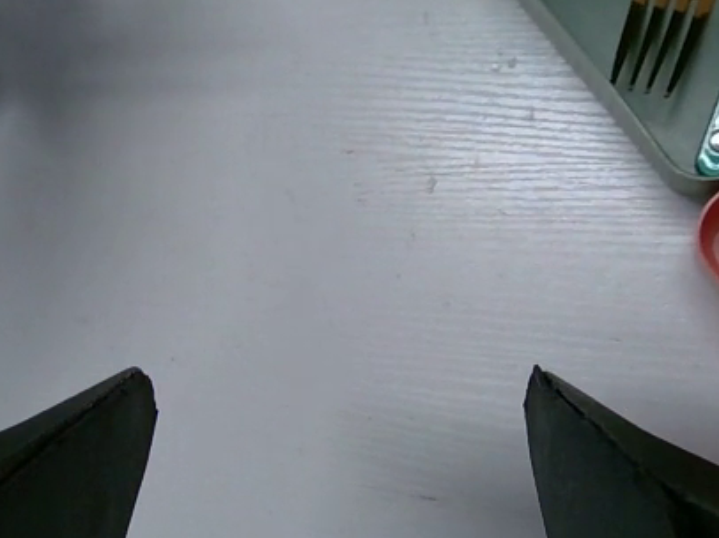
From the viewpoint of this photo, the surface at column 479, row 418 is 275mm away.
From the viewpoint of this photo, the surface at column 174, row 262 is 337mm away.
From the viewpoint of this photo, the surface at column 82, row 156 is 360mm away.
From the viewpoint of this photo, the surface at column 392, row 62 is 293mm away.
